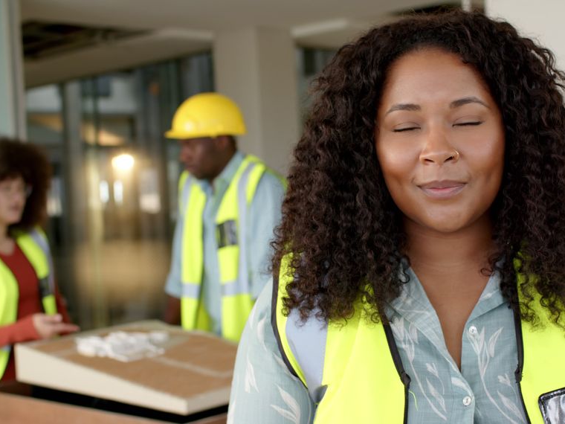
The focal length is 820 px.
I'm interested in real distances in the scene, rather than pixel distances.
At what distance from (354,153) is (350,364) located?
33 cm

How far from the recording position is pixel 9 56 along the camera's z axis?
5.79m

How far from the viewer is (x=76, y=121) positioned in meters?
10.2

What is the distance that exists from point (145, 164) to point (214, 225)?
5957 millimetres

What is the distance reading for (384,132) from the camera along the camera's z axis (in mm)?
1255

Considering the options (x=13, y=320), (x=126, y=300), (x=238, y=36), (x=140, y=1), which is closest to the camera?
(x=13, y=320)

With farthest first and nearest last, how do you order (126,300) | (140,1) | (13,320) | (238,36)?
(126,300) → (238,36) → (140,1) → (13,320)

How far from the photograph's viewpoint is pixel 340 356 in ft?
4.01

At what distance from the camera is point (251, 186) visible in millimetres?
3851

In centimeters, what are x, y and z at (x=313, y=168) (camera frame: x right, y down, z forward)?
(5, -7, 133)

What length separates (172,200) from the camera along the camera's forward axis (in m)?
9.75

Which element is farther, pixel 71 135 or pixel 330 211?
pixel 71 135

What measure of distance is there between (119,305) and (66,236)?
1.14 meters

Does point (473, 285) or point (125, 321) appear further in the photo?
point (125, 321)

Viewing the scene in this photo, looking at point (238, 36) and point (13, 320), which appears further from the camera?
point (238, 36)

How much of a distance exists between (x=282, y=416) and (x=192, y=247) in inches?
114

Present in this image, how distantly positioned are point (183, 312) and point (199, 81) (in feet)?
18.2

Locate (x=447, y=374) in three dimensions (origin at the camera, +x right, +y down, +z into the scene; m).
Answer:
(0.24, 0.24, 1.20)

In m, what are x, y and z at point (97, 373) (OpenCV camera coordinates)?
(-0.57, 0.50, 2.56)

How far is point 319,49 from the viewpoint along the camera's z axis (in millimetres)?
8897

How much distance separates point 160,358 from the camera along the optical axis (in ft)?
9.11

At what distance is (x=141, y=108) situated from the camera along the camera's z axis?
32.3ft

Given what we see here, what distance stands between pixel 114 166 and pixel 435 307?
8.99 metres
